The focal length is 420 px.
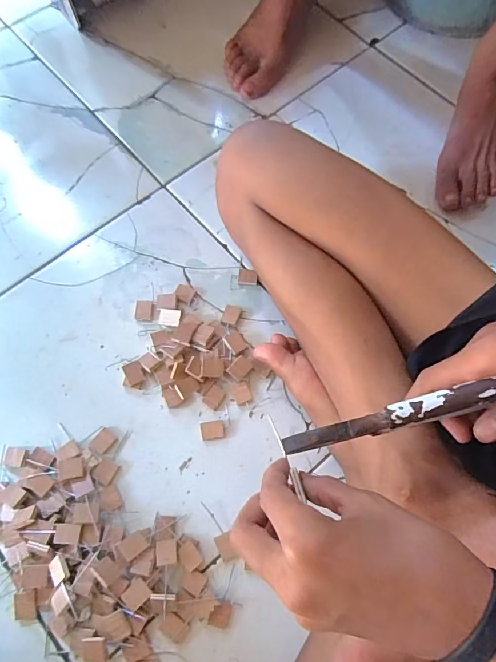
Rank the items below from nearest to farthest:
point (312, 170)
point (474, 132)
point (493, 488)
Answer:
point (493, 488) → point (312, 170) → point (474, 132)

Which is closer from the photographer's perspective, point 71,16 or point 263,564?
point 263,564

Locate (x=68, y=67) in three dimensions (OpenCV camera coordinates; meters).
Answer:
(-0.271, -0.392, 0.680)

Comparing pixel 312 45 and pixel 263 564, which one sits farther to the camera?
pixel 312 45

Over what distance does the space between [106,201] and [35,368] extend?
23.9 centimetres

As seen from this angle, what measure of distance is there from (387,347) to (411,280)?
6.5 cm

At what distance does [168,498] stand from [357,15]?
76.4cm

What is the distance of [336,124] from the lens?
2.057ft

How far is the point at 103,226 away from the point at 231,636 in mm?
488

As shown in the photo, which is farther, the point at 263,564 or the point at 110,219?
the point at 110,219

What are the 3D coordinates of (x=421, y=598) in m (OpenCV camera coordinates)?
(0.082, 0.126, 0.187)

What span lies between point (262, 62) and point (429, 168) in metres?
0.293

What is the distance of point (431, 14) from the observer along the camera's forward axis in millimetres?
677

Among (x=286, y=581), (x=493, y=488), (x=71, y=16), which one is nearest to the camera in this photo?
(x=286, y=581)

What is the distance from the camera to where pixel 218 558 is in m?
0.401

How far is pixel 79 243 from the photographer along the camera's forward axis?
0.552 metres

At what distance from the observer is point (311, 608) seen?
7.54 inches

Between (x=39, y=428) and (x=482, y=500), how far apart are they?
0.430 metres

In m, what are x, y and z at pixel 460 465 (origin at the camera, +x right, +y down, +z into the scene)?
(0.171, 0.109, 0.330)

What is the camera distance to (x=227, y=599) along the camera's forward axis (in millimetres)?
382

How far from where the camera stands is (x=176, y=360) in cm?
46.9

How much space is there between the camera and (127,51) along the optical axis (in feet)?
2.251

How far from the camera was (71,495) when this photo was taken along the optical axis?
0.418 metres
